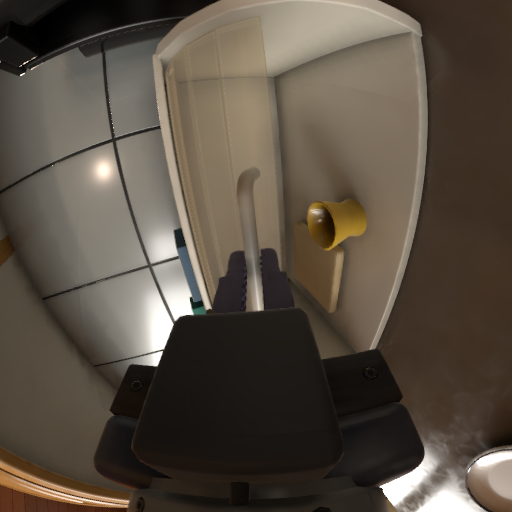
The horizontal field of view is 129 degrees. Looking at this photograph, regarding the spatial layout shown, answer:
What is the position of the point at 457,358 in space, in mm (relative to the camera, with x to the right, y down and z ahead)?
(179, 91, 130)

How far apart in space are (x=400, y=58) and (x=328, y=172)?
0.147 m

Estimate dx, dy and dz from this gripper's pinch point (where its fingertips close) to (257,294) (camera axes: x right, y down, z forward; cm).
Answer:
(0.3, 2.6, -0.3)

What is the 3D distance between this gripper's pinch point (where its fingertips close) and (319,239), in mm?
87

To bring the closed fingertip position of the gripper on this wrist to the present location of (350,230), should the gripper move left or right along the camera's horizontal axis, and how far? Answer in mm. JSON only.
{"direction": "right", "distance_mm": 90}

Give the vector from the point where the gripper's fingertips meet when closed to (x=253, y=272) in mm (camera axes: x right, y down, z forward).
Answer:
(0, 9, -13)

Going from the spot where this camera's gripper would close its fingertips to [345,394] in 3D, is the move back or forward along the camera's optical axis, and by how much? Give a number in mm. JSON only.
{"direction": "back", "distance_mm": 122}

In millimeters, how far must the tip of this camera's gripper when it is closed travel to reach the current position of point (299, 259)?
177

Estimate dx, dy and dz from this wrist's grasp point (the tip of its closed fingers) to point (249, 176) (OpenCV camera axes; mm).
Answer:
(-2, -50, -40)

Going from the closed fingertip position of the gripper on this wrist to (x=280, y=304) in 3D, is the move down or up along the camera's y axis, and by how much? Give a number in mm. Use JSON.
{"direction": "down", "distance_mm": 19}

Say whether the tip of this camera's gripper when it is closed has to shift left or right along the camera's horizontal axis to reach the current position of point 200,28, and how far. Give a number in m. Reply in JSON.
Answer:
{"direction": "left", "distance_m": 0.036}

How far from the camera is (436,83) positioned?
0.090 meters

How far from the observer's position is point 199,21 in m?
0.087

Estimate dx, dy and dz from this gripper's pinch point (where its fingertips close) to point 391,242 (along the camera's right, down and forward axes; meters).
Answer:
(0.122, -0.015, 0.008)

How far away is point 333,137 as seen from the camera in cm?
20.3

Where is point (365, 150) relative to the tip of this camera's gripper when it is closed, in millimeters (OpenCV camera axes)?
(99, -97, 2)

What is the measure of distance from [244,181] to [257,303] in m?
0.091

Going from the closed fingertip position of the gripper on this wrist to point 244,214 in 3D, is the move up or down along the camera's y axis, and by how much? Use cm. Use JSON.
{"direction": "up", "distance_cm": 2.8}

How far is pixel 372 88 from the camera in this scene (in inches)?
5.25
